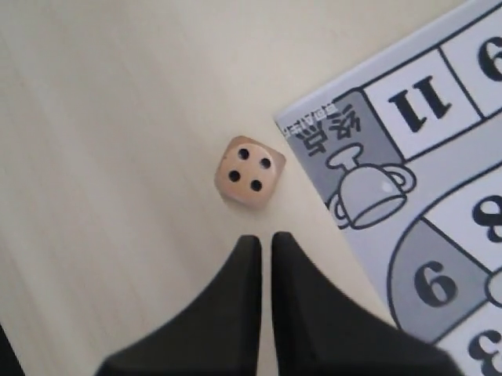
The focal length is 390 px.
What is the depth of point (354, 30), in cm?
21.4
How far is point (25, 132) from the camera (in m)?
0.224
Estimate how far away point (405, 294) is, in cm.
20.3
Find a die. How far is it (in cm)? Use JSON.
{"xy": [249, 168], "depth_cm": 18.5}
